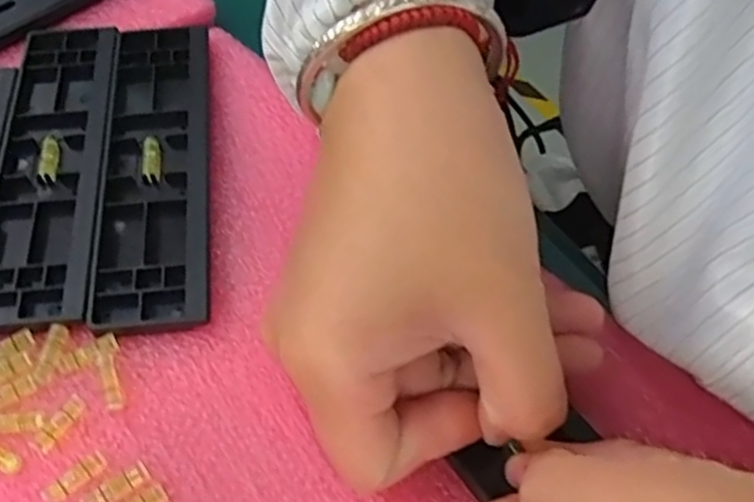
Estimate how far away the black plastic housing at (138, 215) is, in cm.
28.5
